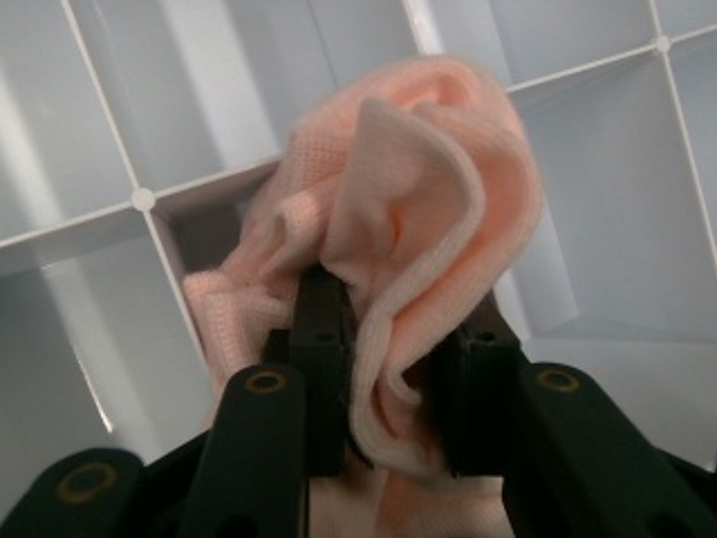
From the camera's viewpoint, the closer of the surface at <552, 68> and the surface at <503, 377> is the surface at <503, 377>.
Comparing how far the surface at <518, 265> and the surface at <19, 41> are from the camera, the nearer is the surface at <19, 41>.
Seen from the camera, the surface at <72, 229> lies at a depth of 8.5 centimeters.
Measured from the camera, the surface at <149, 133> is 13.0 centimeters away.
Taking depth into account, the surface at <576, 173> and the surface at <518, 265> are 3.4 centimeters apart.
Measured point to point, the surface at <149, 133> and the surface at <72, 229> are 5.5 centimeters apart.
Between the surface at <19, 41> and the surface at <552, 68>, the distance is 14.7 centimeters.
